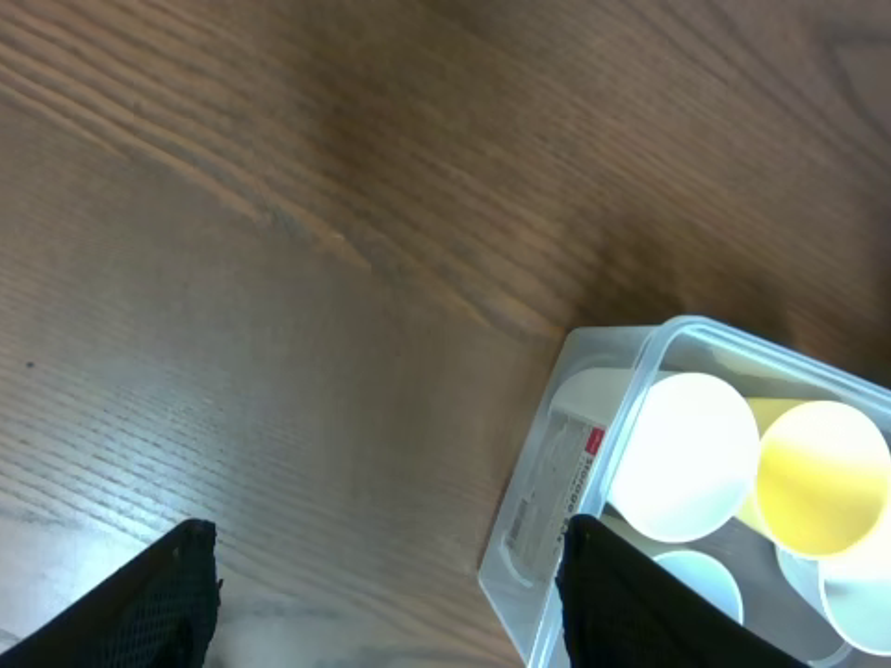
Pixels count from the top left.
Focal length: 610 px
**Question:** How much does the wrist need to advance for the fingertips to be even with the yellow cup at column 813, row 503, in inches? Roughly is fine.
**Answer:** 6in

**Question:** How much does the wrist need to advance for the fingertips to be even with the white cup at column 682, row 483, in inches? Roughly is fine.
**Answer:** 6in

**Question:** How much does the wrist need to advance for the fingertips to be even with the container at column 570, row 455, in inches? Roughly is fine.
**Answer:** 6in

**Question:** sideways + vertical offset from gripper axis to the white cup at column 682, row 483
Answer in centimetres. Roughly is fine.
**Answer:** Right 14cm and down 11cm

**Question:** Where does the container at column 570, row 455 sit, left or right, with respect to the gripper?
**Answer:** Right

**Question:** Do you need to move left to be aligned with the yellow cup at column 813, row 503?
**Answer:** No

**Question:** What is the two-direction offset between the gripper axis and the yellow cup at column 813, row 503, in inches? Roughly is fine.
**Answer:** Right 9in and down 5in

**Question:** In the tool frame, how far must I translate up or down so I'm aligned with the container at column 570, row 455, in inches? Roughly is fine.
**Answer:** Down 4in

